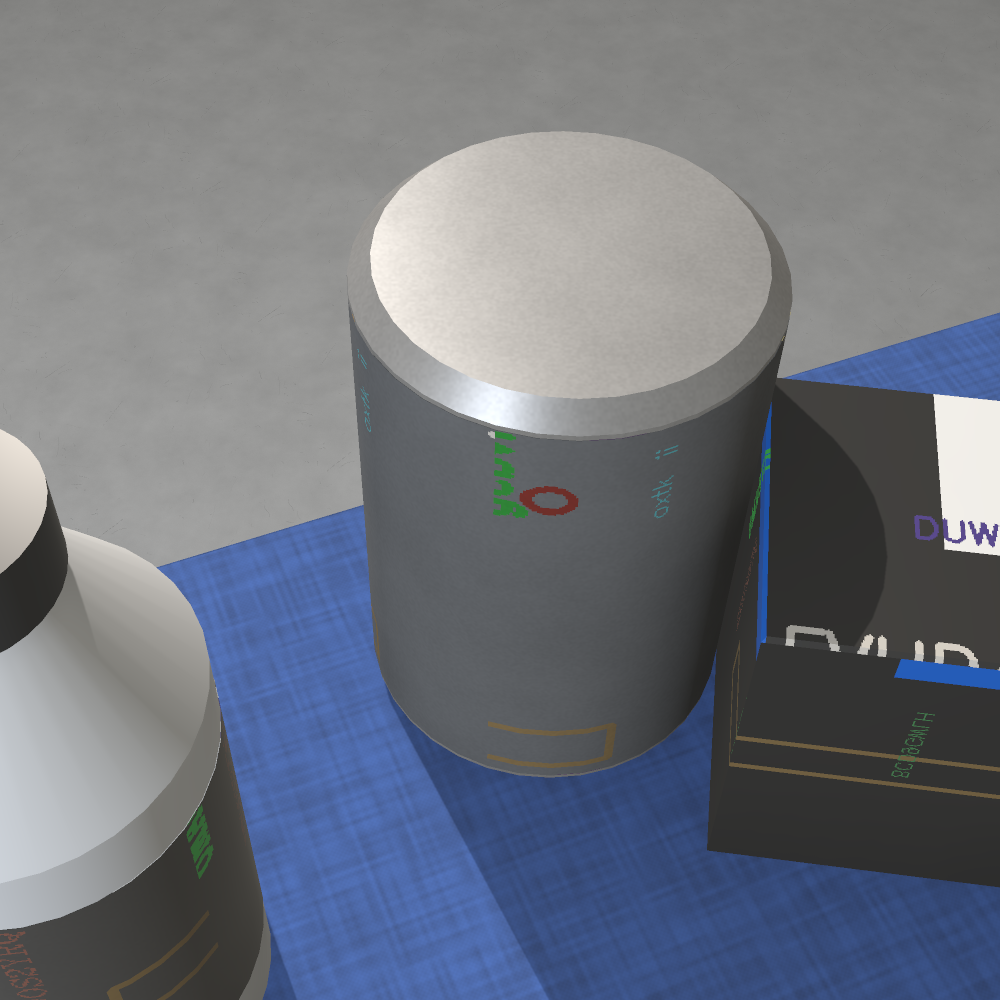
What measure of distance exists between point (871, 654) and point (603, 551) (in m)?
0.046

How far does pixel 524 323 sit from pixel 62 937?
113 millimetres

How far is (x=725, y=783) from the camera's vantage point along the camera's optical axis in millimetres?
284

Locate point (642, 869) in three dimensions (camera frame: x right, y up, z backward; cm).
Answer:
(2.8, -7.3, -30.3)

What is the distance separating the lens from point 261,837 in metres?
0.305

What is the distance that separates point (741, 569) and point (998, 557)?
0.053m

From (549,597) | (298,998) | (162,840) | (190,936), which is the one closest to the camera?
(162,840)

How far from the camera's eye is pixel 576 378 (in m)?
0.235

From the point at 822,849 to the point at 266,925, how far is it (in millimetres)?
107

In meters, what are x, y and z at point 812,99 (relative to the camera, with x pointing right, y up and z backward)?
(0.393, 0.504, -1.939)

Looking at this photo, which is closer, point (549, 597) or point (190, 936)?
point (190, 936)

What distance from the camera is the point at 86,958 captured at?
0.221 meters

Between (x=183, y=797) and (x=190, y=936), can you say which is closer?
(x=183, y=797)

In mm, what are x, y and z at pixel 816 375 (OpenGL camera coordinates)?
(80, 32, -391)

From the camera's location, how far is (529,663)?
280 millimetres

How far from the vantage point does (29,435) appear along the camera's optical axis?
154.8 centimetres

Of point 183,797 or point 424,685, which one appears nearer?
point 183,797

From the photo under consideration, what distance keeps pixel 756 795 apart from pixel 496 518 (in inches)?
3.12

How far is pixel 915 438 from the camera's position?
27.8 centimetres

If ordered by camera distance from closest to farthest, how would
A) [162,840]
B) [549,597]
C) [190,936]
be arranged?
1. [162,840]
2. [190,936]
3. [549,597]

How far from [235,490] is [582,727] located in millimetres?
1242

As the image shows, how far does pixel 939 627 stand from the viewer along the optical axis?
9.89 inches

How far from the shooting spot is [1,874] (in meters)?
0.199
